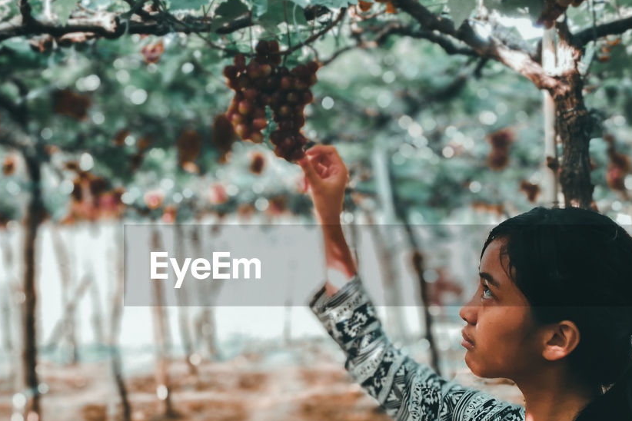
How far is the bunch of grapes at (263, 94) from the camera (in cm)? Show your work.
Opposite edges: (277, 41), (277, 155)
Actual span ~ 28.8 cm
Apparent span = 155 - 41 = 114 px
Focal length ~ 590 px
Depth = focal length * actual span / apparent span = 590 * 28.8 / 114 = 149.1 cm
